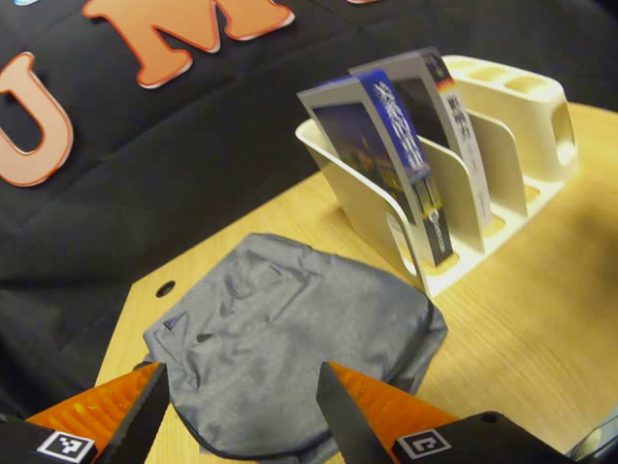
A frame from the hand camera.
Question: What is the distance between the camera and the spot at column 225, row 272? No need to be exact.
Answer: Somewhere near 0.52 meters.

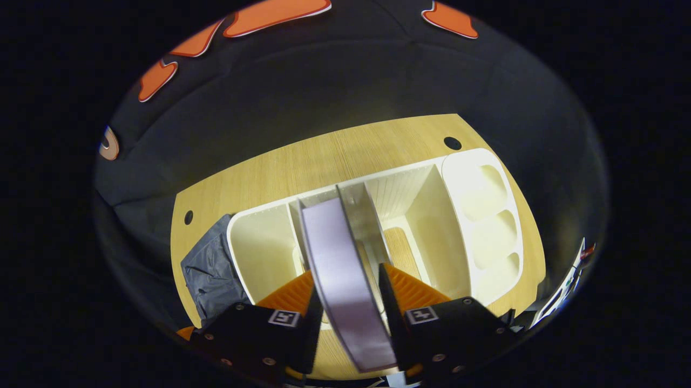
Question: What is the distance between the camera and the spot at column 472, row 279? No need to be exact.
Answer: Somewhere near 0.13 meters.

